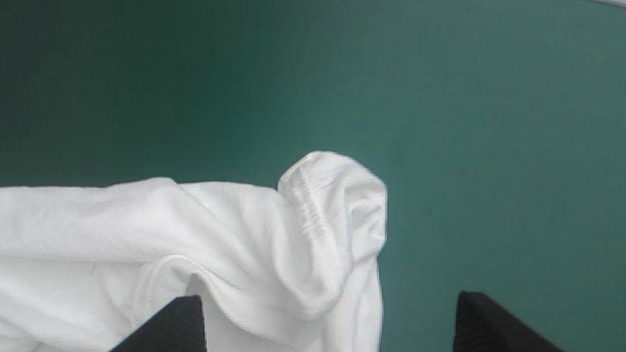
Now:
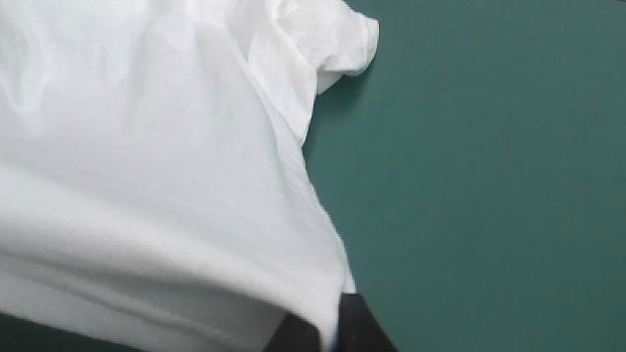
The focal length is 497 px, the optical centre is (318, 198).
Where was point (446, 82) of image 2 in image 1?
[481, 131]
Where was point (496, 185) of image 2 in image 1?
[536, 253]
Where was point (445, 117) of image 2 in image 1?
[480, 173]
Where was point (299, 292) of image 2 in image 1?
moved
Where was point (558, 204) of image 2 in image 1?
[605, 277]
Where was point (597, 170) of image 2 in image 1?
out of view
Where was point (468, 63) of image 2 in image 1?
[506, 109]
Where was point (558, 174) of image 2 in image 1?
[605, 242]
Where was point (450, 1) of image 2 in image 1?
[486, 36]
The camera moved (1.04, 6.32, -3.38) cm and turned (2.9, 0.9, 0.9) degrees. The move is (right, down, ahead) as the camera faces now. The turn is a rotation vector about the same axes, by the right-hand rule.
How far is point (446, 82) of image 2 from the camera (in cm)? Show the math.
Match in image 1: (481, 131)
Lens distortion: small
Without the rotation = (481, 131) rotated by (-2.9, -0.9, -0.9) degrees = (471, 154)
Disparity in y = 154 - 82 = 72 px
Pixels from centre = 154 - 198 = -44 px
Depth = (focal length · move down - pixels from centre · move ahead) / disparity = (497 · 6.32 - (-44) · (-3.38)) / 72 = (3141.04 - 148.72) / 72 = 2992.32 / 72 = 41.6 cm
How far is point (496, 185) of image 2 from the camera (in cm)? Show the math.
Match in image 1: (536, 253)
Lens distortion: small
Without the rotation = (536, 253) rotated by (-2.9, -0.9, -0.9) degrees = (529, 275)
Disparity in y = 275 - 185 = 90 px
Pixels from centre = 275 - 198 = 77 px
Depth = (focal length · move down - pixels from centre · move ahead) / disparity = (497 · 6.32 - 77 · (-3.38)) / 90 = (3141.04 - (-260.26)) / 90 = 3401.3 / 90 = 37.8 cm
